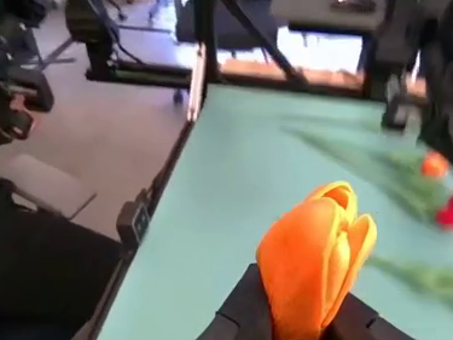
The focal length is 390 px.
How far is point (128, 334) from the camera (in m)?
0.47
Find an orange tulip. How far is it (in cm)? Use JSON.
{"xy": [315, 289], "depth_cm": 7.8}
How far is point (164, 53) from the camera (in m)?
2.79
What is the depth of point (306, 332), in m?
0.08
